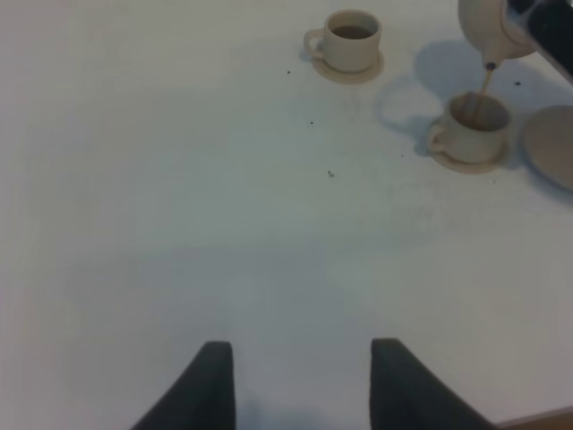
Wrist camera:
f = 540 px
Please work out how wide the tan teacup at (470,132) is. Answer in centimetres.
The tan teacup at (470,132): about 6 centimetres.

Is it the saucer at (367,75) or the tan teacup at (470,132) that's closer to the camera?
The tan teacup is closer to the camera.

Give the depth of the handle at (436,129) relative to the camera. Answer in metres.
Estimated at 0.46 metres.

